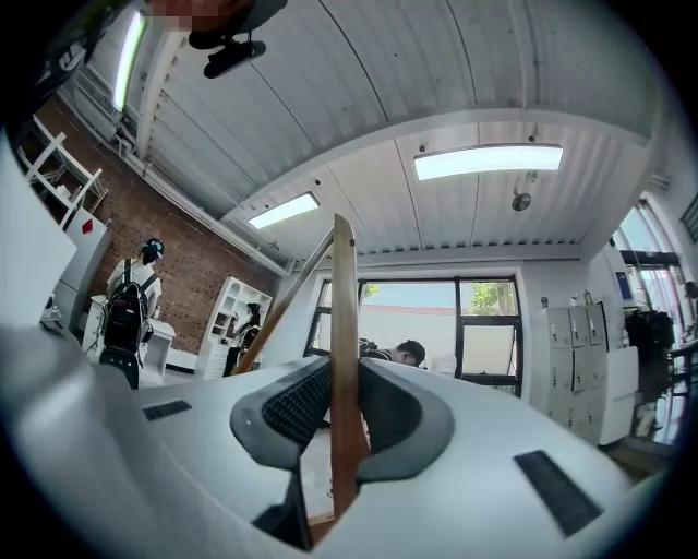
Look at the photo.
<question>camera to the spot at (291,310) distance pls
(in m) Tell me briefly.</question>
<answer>Roughly 3.70 metres from the viewpoint.</answer>
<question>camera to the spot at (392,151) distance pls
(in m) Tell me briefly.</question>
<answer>Roughly 1.39 metres from the viewpoint.</answer>
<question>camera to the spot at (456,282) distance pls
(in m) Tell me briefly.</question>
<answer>Roughly 2.53 metres from the viewpoint.</answer>
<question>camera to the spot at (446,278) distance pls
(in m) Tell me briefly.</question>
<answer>Roughly 2.66 metres from the viewpoint.</answer>
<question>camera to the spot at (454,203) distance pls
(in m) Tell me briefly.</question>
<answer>Roughly 1.73 metres from the viewpoint.</answer>
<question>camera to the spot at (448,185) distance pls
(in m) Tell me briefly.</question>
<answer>Roughly 1.53 metres from the viewpoint.</answer>
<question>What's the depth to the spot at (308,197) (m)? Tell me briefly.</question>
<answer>About 1.71 metres.</answer>
